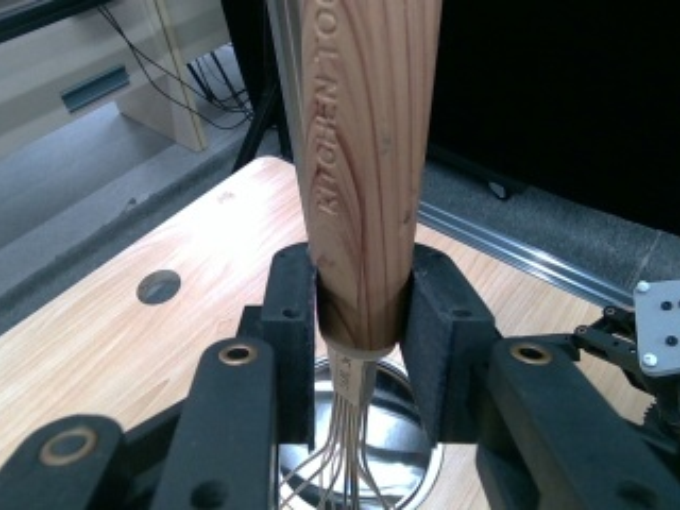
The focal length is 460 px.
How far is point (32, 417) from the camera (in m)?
0.415
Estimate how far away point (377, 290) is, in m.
0.091
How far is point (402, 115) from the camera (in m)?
0.075
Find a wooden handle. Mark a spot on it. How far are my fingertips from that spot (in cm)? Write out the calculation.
Where the fingertips would meet: at (350, 285), depth ≈ 11.4 cm
Wooden handle: at (368, 37), depth ≈ 6.8 cm
Forward = object depth - fingertip depth = 6.8 - 11.4 = -4.6 cm
Right of the fingertips ≈ -0.1 cm
Down from the fingertips ≈ -4.0 cm
Straight-line distance = √(forward² + right² + down²) = √((-4.6)² + (-0.1)² + (-4.0)²) = 6.1 cm
